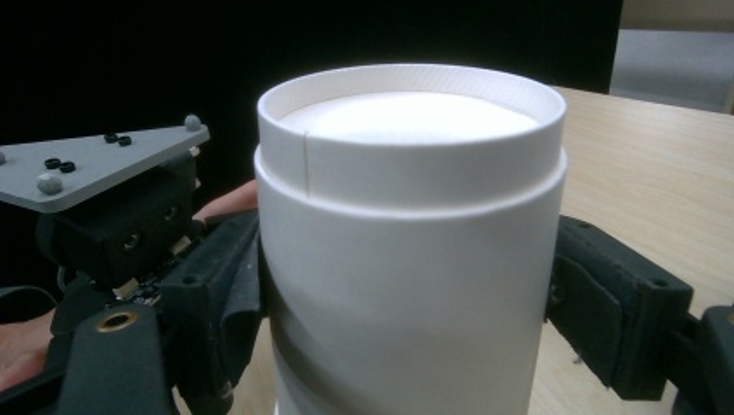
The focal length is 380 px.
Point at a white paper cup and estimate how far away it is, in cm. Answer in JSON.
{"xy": [411, 158], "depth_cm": 5.2}
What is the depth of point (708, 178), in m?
0.325
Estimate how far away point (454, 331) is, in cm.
6.5
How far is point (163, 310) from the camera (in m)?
0.066
